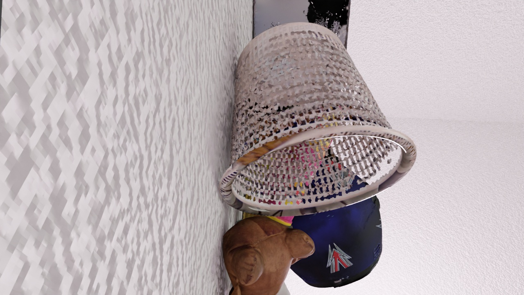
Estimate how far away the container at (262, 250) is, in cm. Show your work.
Opposite edges: (262, 216), (262, 294)
True size ≈ 12.8 cm
Apparent size = 294 - 216 = 78 px
Focal length ≈ 380 px
Distance from the camera = focal length * true size / apparent size = 380 * 12.8 / 78 = 62.4 cm
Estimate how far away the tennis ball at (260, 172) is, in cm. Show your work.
Opposite edges: (240, 174), (279, 174)
True size ≈ 6.8 cm
Apparent size = 279 - 240 = 39 px
Distance from the camera = focal length * true size / apparent size = 380 * 6.8 / 39 = 66.3 cm
